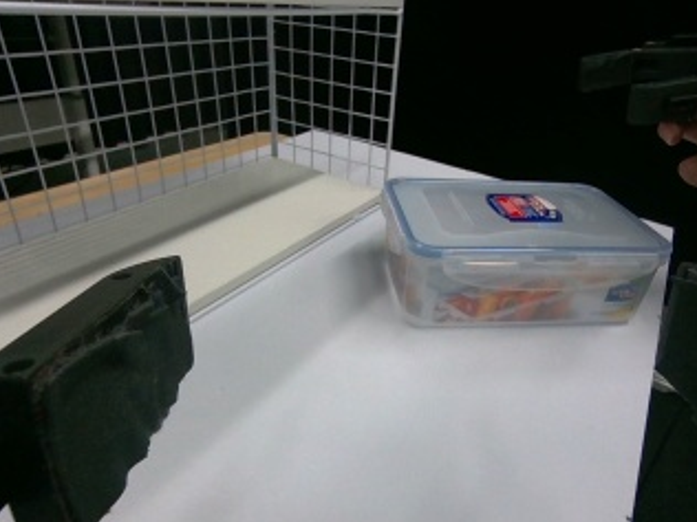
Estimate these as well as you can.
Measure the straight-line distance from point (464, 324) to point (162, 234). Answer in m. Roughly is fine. 0.25 m or so.
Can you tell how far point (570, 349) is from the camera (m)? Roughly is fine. I'd say 0.32 m.
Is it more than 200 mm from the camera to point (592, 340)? Yes.
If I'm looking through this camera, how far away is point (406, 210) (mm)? I'd say 343 mm.
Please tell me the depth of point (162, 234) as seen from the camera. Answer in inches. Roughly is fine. Roughly 16 in.
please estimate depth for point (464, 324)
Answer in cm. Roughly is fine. That's 33 cm.
